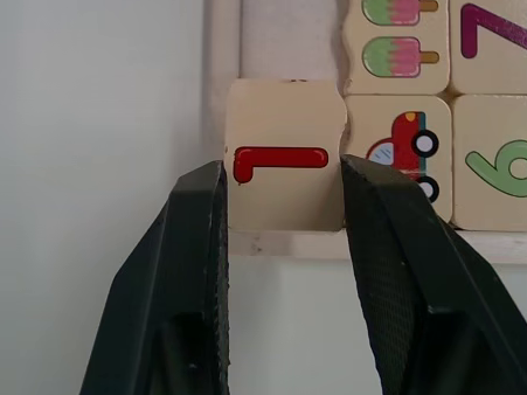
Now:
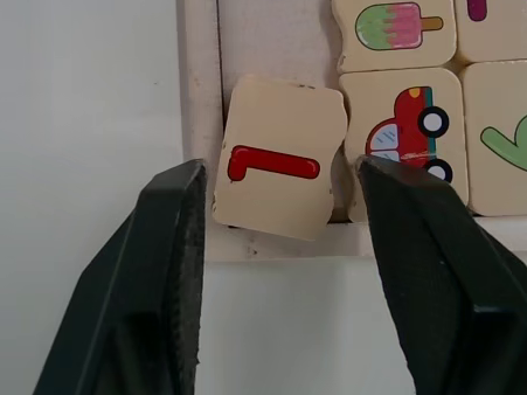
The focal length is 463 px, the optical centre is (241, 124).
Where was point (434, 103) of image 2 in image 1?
[426, 127]
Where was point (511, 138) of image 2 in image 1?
[492, 162]
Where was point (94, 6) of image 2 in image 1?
[129, 17]
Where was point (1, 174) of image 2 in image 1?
[31, 163]
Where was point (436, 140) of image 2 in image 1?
[426, 160]
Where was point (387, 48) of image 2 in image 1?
[388, 76]
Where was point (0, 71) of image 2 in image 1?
[38, 69]
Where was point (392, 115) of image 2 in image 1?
[389, 134]
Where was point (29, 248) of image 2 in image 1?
[52, 232]
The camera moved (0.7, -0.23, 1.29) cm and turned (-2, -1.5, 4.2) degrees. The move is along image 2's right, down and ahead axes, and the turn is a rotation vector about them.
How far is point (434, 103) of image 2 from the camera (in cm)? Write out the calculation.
Same point in image 1: (426, 127)
Lens distortion: small
Corrected for the turn = (426, 127) rotated by (2, 1.5, -4.2) degrees = (439, 97)
Disparity in y = 97 − 103 = -6 px, too small to triangulate
Depth ≈ 10.7 cm
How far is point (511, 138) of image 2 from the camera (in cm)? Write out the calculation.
Same point in image 1: (492, 162)
Lens distortion: small
Corrected for the turn = (492, 162) rotated by (2, 1.5, -4.2) degrees = (509, 127)
Disparity in y = 127 − 138 = -11 px
Pixels from centre = 127 − 124 = 3 px
Depth = (focal length × move down − pixels from centre × move ahead) / disparity = (463 × (-0.23) − 3 × 1.29) / (-11) = (-106.49 − 3.87) / (-11) = -110.36 / (-11) = 10.0 cm
